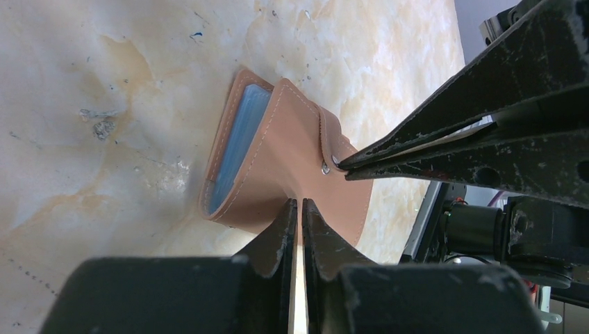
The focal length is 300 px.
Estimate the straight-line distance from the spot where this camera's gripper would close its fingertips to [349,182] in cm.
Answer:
4.6

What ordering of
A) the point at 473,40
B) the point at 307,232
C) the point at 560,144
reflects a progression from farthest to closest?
the point at 473,40 → the point at 307,232 → the point at 560,144

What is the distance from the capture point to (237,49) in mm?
151

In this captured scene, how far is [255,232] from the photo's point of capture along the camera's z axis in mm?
146

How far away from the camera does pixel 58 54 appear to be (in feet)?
0.32

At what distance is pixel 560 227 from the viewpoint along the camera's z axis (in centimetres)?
27.8

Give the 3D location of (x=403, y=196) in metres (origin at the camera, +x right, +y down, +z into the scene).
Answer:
(0.108, 0.030, 0.309)

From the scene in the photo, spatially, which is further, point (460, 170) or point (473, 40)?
point (473, 40)

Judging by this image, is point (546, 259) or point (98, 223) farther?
point (546, 259)

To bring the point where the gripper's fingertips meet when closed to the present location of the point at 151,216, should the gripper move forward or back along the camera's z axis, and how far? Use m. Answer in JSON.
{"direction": "back", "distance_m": 0.026}

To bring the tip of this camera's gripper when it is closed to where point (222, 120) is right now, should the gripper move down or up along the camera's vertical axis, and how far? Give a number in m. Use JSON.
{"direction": "up", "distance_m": 0.042}

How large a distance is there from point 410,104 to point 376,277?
31.3 cm

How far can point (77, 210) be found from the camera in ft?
0.34

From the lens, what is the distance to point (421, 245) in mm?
338

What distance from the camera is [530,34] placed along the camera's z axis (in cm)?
7.2

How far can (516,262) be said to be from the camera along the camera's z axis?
0.30 meters

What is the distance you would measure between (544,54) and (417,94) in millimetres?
271

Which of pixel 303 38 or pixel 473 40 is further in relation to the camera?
pixel 473 40

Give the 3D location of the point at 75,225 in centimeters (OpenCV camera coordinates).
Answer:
(-7.8, 2.1, 10.4)

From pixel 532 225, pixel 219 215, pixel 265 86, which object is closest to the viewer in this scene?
pixel 219 215

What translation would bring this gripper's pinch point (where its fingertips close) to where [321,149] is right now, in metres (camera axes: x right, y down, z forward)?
(0.012, -0.029, 0.015)

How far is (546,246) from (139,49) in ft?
1.17

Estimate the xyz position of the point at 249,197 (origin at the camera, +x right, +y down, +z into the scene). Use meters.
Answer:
(-0.022, 0.014, 0.133)

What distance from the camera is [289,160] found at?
5.80 inches

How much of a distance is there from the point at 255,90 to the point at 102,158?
78mm

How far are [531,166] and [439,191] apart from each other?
0.32 metres
